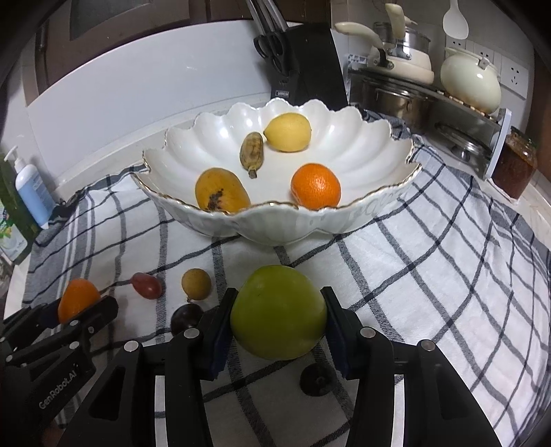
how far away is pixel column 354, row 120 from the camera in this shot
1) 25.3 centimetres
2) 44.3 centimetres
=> 1
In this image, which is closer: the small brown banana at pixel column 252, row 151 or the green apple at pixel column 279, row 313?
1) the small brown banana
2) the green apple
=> 2
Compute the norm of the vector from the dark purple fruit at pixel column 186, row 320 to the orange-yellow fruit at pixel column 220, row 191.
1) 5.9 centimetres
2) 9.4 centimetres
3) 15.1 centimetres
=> 2
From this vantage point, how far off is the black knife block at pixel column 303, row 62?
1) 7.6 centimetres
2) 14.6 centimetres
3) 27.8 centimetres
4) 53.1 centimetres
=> 3
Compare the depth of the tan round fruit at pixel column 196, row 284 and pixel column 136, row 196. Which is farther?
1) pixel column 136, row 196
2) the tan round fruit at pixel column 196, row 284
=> 1
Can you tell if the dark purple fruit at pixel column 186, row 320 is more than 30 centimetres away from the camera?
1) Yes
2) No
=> 2
